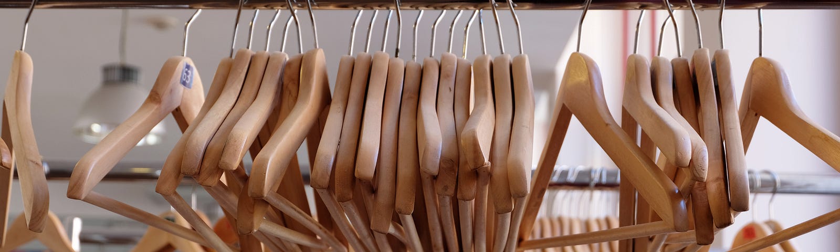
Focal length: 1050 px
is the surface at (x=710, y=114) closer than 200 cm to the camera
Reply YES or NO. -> YES.
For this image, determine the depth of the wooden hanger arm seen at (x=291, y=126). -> Approximately 105.6 cm.
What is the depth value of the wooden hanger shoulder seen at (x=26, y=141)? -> Estimated at 111.9 cm.
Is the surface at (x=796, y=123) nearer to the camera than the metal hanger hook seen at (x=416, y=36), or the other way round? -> The surface at (x=796, y=123).
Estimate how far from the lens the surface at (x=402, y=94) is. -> The surface at (x=402, y=94) sits about 114.2 cm away.
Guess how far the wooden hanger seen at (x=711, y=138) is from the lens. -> Around 103.8 cm.
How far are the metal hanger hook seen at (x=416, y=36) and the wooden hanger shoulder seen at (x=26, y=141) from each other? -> It comes to 45.9 cm.
